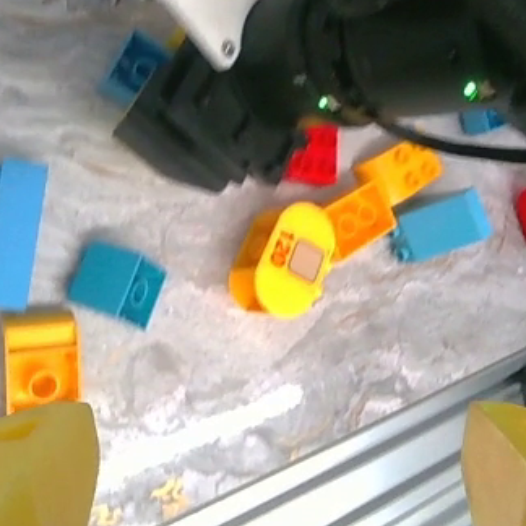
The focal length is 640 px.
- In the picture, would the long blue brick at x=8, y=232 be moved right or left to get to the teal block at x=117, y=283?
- Right
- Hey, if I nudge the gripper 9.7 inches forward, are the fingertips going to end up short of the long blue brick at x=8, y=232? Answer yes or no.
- No
